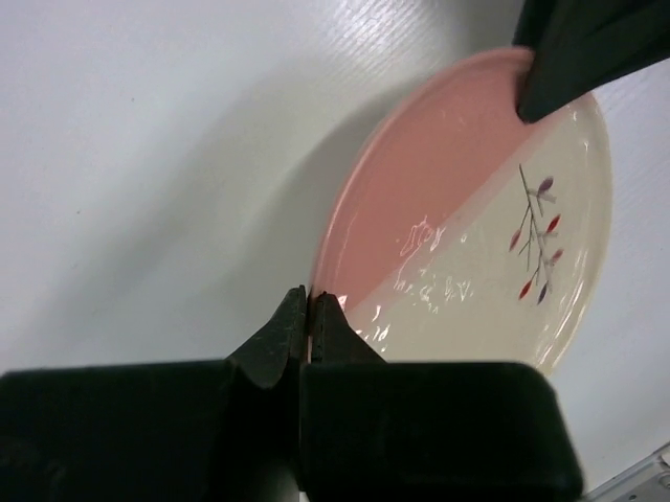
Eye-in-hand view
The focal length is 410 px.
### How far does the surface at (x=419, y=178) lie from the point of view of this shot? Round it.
Roughly 0.17 meters.

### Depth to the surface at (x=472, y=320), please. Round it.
Roughly 0.21 meters.

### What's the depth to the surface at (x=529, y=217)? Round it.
Roughly 0.21 meters.

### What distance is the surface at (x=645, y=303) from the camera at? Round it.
Roughly 0.28 meters.

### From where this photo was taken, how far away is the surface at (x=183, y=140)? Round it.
Roughly 0.22 meters.

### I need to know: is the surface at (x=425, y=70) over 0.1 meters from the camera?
Yes.

